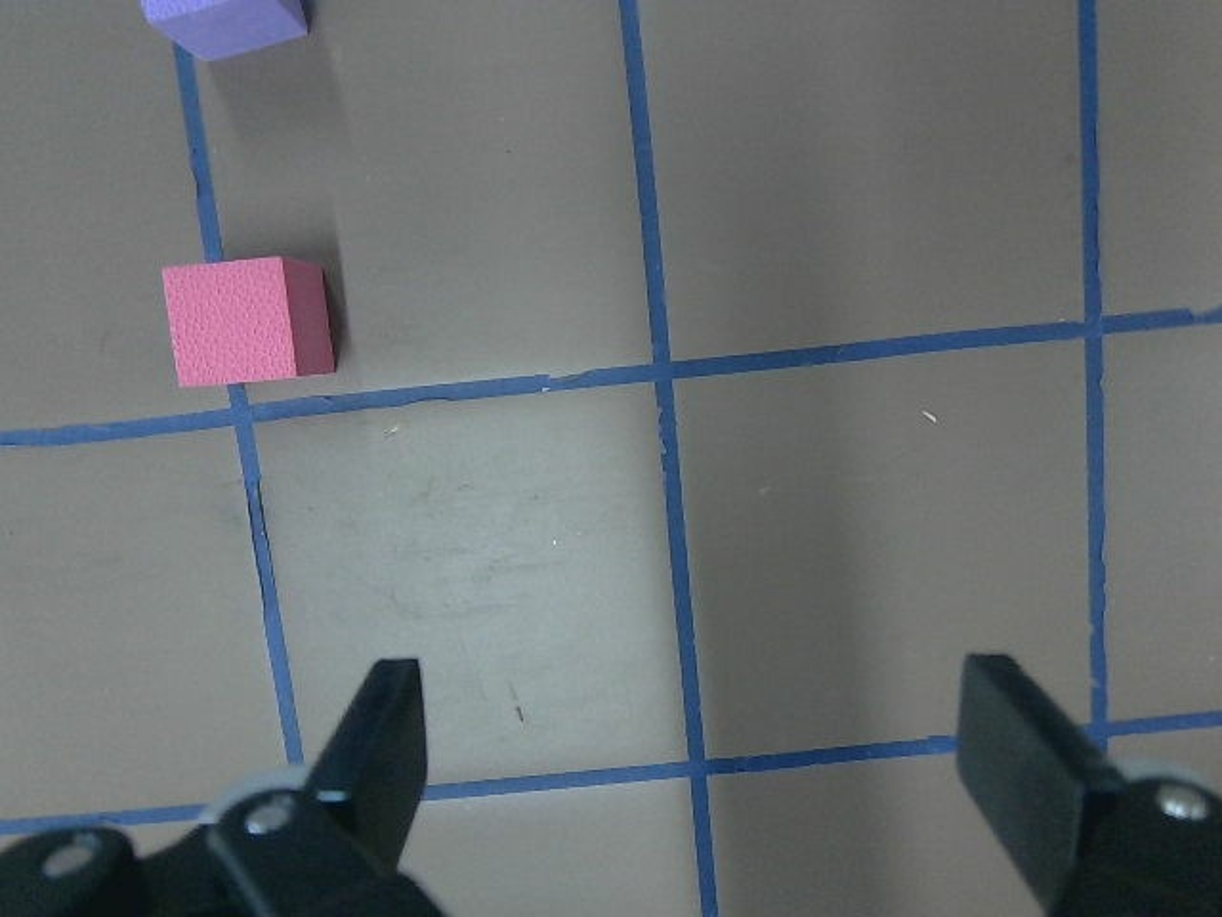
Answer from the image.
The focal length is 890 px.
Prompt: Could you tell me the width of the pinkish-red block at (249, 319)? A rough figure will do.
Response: 0.08 m

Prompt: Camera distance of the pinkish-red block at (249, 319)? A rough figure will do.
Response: 0.44 m

